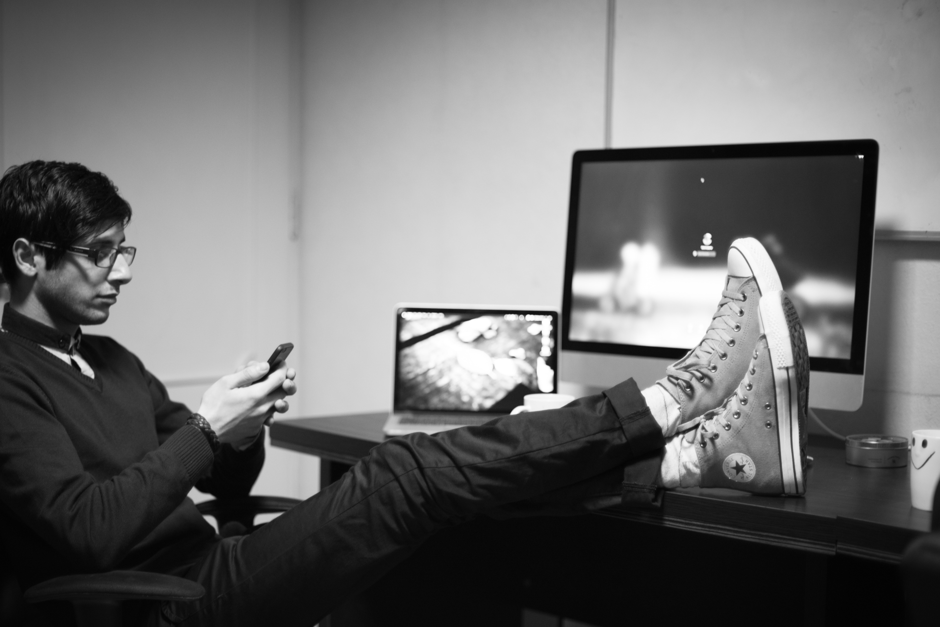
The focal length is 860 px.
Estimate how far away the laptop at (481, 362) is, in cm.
178.8
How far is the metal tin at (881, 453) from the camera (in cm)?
143.9
